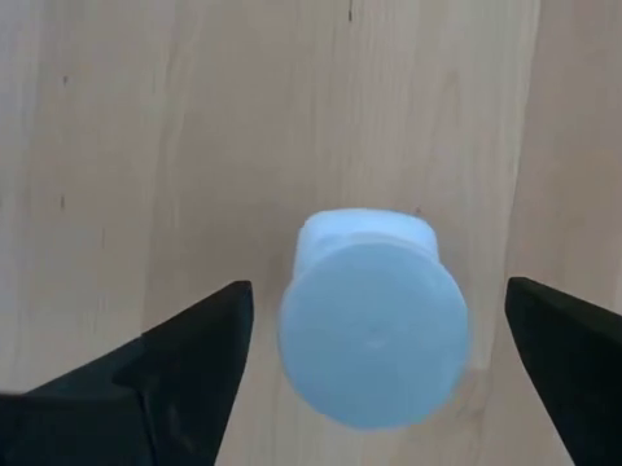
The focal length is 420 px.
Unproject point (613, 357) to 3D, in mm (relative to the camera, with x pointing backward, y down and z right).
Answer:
(-67, 21, 51)

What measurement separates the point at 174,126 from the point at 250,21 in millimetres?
50

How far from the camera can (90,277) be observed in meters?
0.172

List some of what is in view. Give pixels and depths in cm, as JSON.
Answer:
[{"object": "white-capped bottle", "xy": [372, 333], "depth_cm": 8.2}]

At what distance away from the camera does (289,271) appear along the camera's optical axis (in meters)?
0.168

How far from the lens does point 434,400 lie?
8.3cm

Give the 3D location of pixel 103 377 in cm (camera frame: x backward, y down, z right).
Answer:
(-6.4, 2.1, -3.0)

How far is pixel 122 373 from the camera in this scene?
0.065 meters

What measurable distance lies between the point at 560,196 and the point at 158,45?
0.551ft

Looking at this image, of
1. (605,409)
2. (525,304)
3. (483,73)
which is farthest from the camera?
(483,73)

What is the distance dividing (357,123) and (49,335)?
0.146 m

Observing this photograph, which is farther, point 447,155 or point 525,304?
point 447,155

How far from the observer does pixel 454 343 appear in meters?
0.082

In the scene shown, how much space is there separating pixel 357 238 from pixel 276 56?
0.106 m

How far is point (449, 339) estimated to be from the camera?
0.082m

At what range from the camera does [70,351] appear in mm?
174

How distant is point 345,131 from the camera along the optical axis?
0.164m

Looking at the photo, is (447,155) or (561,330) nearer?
(561,330)
